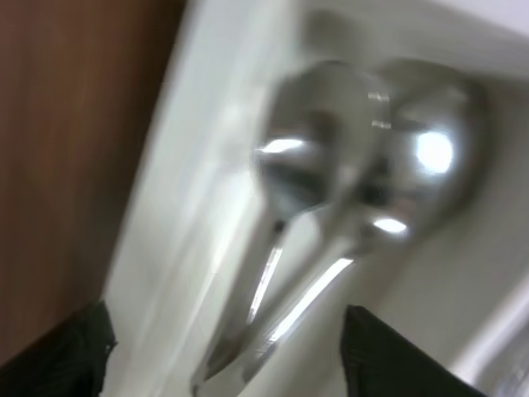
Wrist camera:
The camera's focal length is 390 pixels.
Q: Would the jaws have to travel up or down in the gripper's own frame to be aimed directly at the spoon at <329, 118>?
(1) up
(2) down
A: (1)
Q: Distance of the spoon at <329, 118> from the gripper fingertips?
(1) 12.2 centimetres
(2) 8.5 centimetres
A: (2)
